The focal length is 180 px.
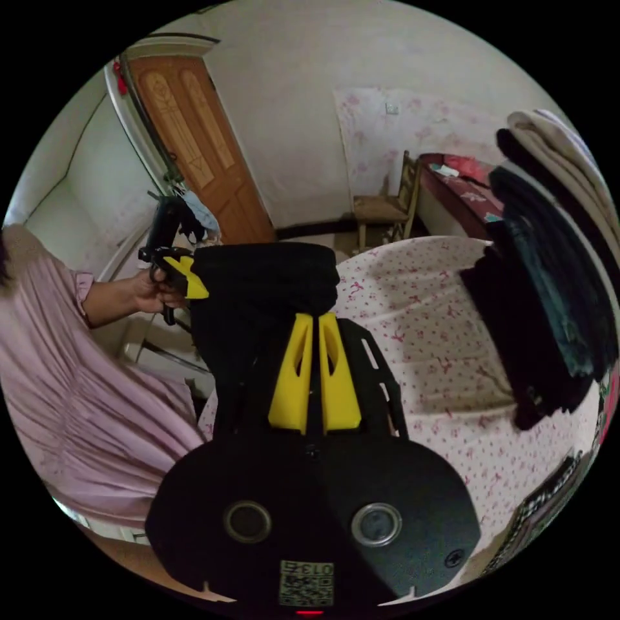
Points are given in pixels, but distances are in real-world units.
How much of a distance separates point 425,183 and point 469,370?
175.7 cm

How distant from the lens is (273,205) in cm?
193.2

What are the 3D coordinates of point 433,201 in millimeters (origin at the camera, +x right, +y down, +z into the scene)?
(1108, -1042, 1233)

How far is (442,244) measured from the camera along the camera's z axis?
1.649ft

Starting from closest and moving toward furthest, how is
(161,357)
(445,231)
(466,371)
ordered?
(466,371) → (161,357) → (445,231)

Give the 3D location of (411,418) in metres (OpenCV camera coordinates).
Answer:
(0.206, 0.211, 0.304)

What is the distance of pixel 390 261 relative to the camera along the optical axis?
51.3 centimetres

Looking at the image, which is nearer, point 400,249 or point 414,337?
point 414,337

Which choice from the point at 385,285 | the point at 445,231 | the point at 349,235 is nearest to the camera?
the point at 385,285

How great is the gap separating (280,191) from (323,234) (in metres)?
0.729

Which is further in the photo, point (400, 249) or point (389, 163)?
point (389, 163)

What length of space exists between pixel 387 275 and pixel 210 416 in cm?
62.4

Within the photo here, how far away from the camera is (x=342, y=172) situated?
150.0 centimetres

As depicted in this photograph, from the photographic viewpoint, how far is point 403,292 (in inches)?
17.79

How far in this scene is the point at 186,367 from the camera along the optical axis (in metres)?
0.746

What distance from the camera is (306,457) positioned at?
1.75 inches

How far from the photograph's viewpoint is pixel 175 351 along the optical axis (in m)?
0.709

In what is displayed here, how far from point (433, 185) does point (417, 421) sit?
70.35 inches

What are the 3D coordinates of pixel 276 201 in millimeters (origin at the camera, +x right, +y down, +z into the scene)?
(-417, -1359, 1884)

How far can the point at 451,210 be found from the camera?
1010 millimetres

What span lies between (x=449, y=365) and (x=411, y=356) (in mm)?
98

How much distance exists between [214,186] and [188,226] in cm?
73.0
